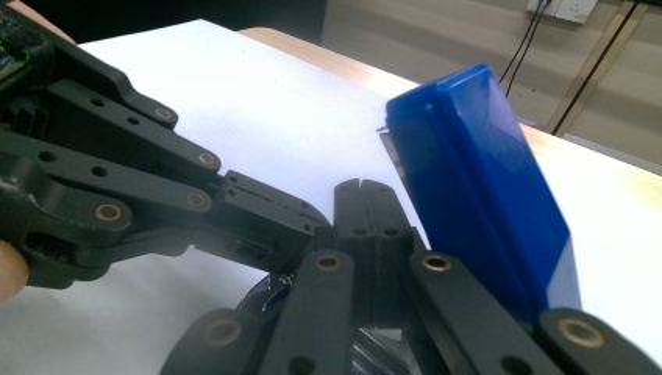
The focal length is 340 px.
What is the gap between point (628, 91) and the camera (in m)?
1.06

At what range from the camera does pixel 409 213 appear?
0.20 m

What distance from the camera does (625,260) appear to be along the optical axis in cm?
18.4

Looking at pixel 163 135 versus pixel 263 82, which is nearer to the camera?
pixel 163 135

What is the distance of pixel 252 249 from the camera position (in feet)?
0.36

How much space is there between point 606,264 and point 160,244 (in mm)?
215

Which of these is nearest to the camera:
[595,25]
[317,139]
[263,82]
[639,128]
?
[317,139]

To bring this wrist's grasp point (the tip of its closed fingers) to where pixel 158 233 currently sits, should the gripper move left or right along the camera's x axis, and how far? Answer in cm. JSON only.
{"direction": "left", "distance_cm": 5.3}

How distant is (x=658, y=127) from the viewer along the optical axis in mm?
1066

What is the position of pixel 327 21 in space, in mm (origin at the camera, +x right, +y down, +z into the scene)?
(-15, -718, 1464)

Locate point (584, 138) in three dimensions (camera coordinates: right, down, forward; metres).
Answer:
(0.897, -0.172, 1.188)

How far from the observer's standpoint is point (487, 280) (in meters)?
0.07

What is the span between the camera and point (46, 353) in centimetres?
12.3

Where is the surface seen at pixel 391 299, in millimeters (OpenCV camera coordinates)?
(14, 25, 76)

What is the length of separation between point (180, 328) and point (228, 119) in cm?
16.0

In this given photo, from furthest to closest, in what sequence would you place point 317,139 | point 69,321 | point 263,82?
point 263,82, point 317,139, point 69,321

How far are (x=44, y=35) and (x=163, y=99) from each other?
0.18 metres

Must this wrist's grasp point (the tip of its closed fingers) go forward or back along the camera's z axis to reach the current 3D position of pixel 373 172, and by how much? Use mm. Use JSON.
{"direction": "forward", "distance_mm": 110}

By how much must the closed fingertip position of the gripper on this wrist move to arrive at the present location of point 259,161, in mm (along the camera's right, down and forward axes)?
(-54, -23, 107)

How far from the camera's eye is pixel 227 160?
0.714 feet

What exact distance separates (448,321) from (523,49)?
1350 millimetres

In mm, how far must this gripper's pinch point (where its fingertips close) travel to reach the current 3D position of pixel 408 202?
99

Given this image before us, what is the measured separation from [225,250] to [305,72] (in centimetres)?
25.6

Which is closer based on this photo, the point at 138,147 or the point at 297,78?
the point at 138,147

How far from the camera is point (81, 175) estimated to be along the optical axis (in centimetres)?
7.4

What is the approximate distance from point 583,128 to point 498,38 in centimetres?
43.3

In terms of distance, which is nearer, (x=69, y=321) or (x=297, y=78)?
(x=69, y=321)
